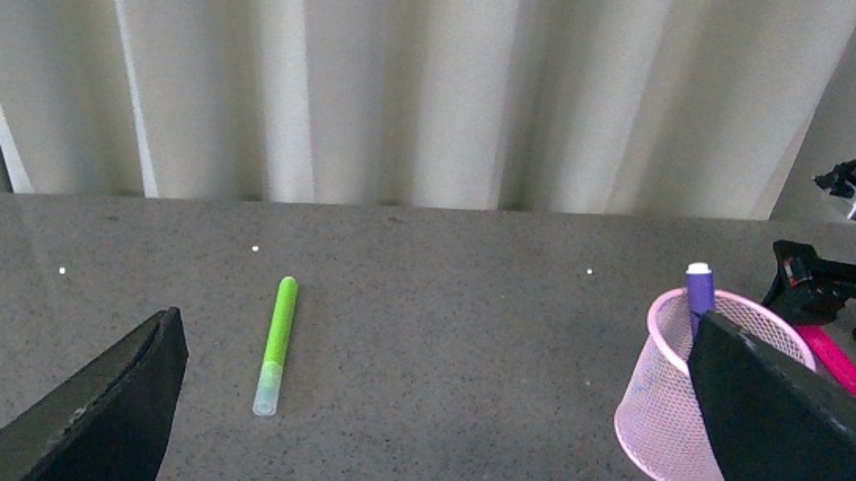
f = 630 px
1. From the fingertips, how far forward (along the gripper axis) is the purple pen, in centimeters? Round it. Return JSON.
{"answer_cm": 24}
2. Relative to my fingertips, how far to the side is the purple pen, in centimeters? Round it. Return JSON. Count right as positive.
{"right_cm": 19}
